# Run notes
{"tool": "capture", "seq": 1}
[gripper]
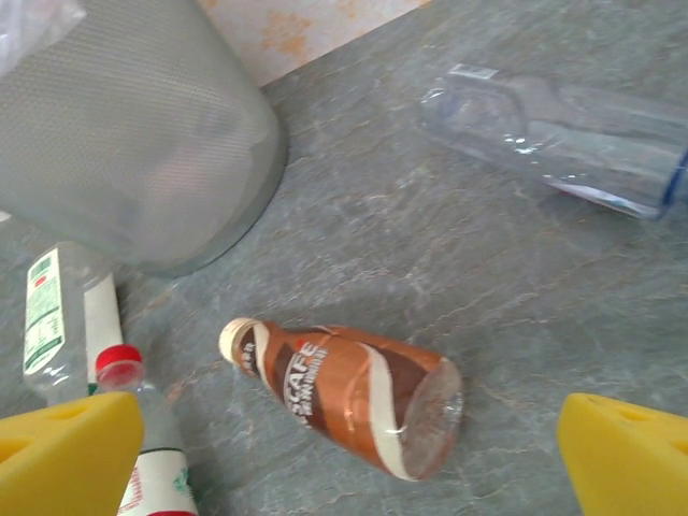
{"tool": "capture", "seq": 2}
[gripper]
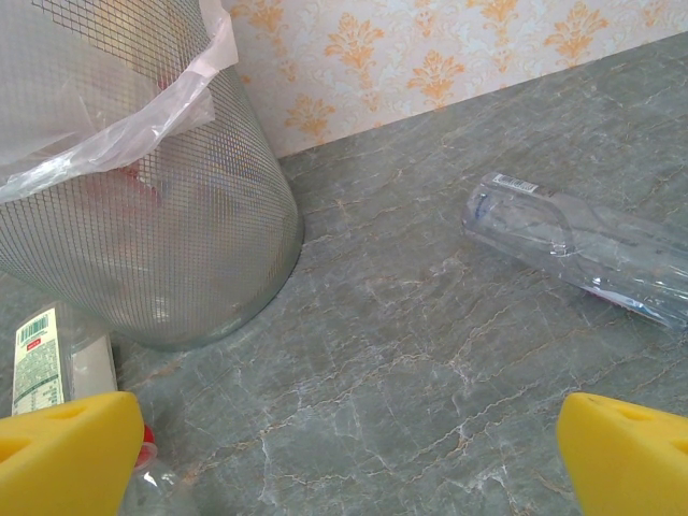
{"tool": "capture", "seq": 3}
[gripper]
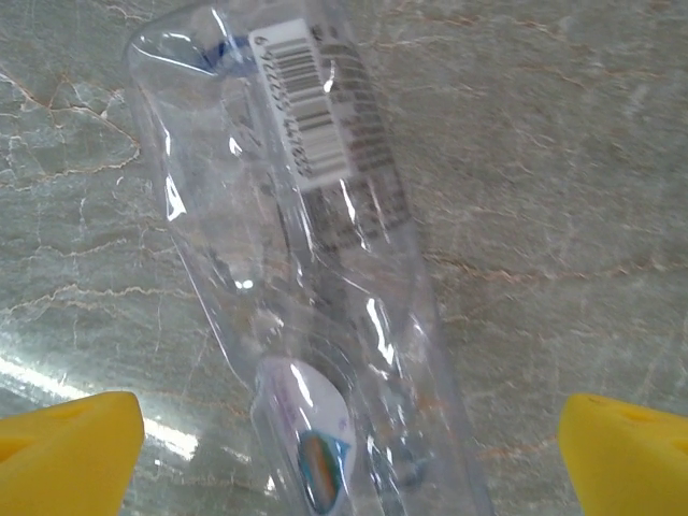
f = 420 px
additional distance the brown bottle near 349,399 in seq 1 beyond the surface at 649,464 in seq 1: 124 millimeters
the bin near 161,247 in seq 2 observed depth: 278 millimeters
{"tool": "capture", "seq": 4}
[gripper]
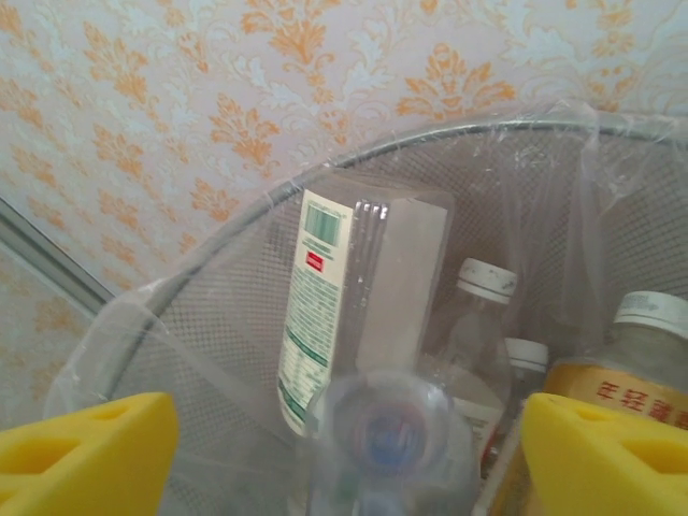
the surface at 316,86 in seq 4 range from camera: 237 millimeters
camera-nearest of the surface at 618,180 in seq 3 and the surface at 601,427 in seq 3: The surface at 601,427 in seq 3
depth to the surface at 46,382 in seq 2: 308 millimeters
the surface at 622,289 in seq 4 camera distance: 200 millimeters
